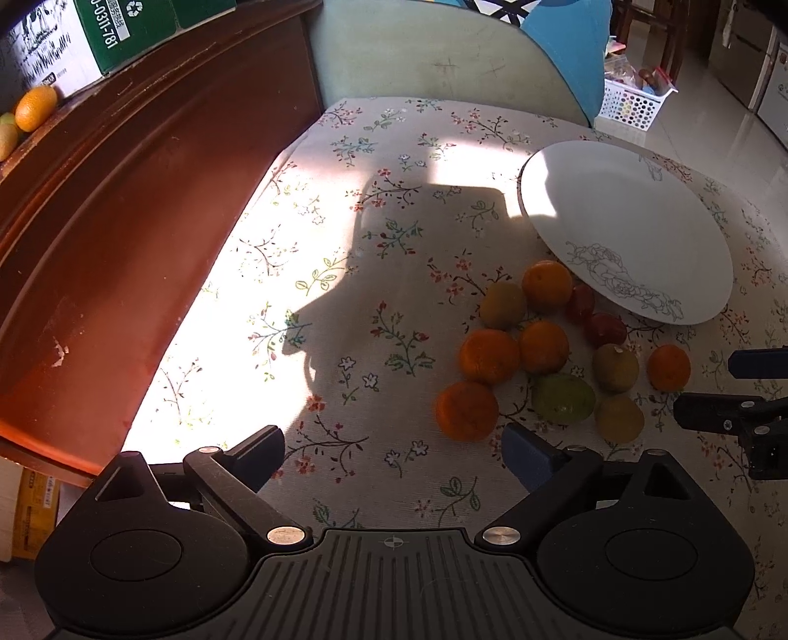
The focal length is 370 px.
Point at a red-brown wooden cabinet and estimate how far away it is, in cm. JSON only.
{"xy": [123, 221], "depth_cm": 17.3}
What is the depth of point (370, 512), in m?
0.174
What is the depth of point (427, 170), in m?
0.293
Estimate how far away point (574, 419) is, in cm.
17.7
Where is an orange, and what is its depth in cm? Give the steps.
Pixel: (466, 411)
Endpoints: (435, 408), (499, 414)
Apparent size = sqrt((499 - 435)**2 + (414 - 408)**2) = 64 px
True size ~ 3.3 cm
Distance from the camera = focal length * true size / apparent size = 370 * 3.3 / 64 = 19.1 cm
